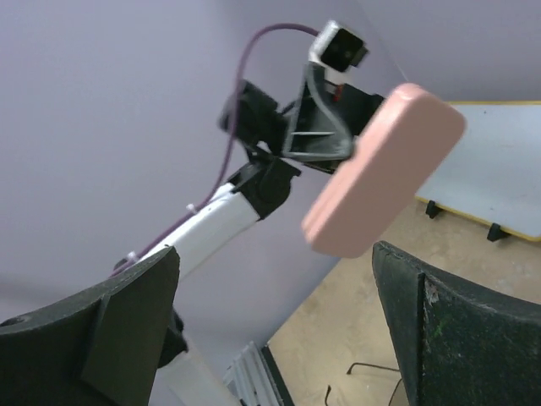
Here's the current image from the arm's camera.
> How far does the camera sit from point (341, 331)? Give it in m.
Depth: 0.708 metres.
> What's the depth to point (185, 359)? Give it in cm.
Close to 45.9 centimetres.
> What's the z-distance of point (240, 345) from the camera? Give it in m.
The depth is 0.860 metres.
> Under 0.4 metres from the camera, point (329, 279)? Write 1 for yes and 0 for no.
0
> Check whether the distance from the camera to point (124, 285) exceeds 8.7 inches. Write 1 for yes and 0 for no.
0
